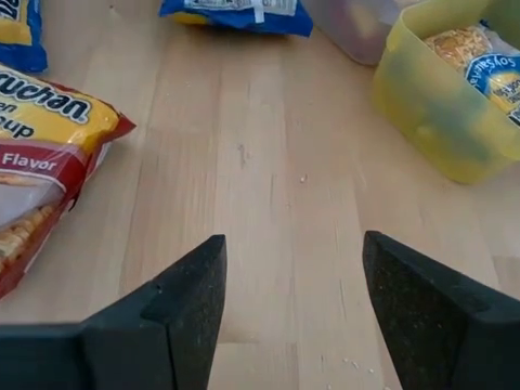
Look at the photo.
- From the wrist camera's view, if the gripper slides right, is it moving toward or away from the packet near <14, 134>?
- Away from
- Sorting detections by x ascending, would the yellow container near <462, 131> come before or after an object sitting exactly at the image centre?
- After
- Would at least one of these be false in the camera view: 'the packet near <14, 134> is right of the gripper', 'the gripper is left of the packet near <14, 134>'?
- Yes
